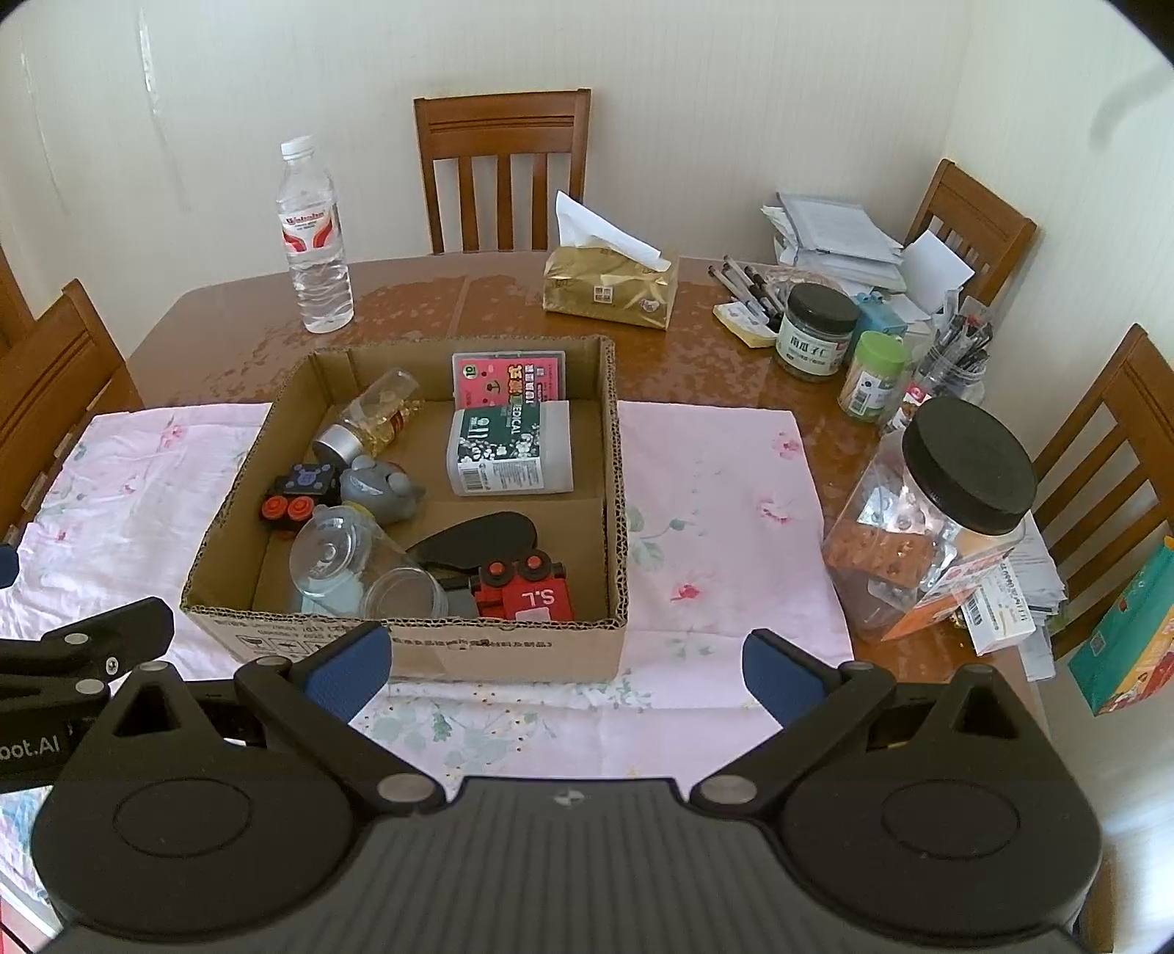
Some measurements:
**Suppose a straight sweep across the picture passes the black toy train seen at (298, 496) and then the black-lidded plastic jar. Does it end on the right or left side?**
right

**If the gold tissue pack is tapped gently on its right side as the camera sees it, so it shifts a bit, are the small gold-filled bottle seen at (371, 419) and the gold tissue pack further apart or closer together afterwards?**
closer together

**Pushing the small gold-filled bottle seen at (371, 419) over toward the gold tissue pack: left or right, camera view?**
right

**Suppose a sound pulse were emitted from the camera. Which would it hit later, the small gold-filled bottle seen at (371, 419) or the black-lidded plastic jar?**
the small gold-filled bottle

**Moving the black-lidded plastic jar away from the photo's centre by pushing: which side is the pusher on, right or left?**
left

